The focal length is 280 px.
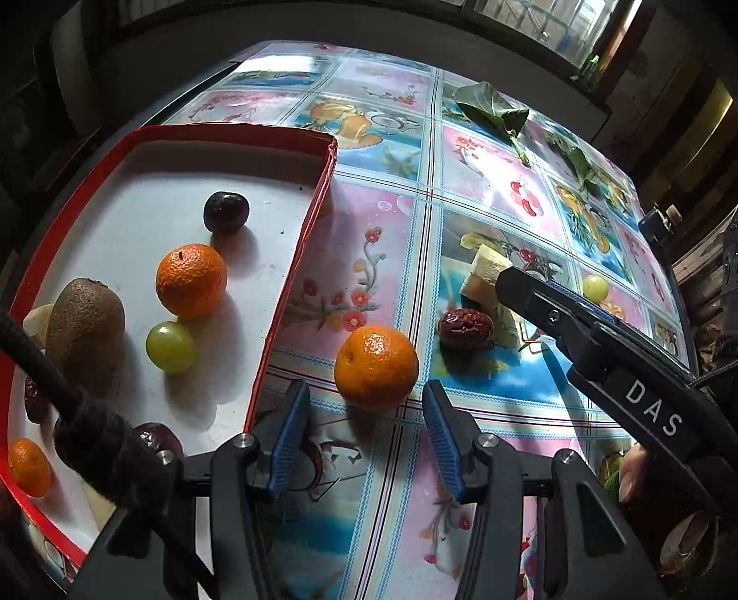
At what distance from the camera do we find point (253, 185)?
0.166m

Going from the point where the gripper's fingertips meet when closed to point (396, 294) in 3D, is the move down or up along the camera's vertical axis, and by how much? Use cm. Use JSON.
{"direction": "up", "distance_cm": 4.5}

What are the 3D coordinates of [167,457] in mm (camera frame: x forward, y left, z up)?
(62, 60, -44)

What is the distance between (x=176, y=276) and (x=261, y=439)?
0.250ft

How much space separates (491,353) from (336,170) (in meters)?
0.163

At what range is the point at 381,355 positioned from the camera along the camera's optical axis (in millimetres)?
106

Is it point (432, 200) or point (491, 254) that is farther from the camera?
point (432, 200)

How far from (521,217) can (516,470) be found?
0.212m

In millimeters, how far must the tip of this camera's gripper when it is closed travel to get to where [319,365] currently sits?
24

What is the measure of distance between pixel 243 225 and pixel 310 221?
0.171 ft

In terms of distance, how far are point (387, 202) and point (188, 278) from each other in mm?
133

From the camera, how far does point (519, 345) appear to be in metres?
0.154

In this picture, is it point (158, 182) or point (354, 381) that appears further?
point (158, 182)

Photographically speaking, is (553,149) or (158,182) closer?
(158,182)

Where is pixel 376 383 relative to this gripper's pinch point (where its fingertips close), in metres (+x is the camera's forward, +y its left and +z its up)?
(-0.027, -0.004, 0.009)

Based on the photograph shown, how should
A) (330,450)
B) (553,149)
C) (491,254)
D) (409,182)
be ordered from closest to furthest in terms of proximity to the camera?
1. (330,450)
2. (491,254)
3. (409,182)
4. (553,149)

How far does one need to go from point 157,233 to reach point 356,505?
189 mm

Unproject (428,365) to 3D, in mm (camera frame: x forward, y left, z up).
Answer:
(140, -32, -27)

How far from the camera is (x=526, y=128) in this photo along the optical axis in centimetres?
30.7

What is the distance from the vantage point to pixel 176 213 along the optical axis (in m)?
0.148

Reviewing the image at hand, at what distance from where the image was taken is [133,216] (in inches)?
5.55

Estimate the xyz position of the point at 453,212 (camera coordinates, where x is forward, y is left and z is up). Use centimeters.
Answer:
(18.9, -6.2, 7.2)

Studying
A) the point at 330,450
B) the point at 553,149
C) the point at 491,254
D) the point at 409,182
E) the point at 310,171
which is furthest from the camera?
the point at 553,149

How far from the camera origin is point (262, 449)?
0.245ft

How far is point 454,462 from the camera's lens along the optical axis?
0.072 metres

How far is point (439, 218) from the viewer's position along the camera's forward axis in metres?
0.184

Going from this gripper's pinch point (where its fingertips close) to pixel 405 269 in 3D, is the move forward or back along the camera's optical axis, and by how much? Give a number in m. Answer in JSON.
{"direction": "forward", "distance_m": 0.031}
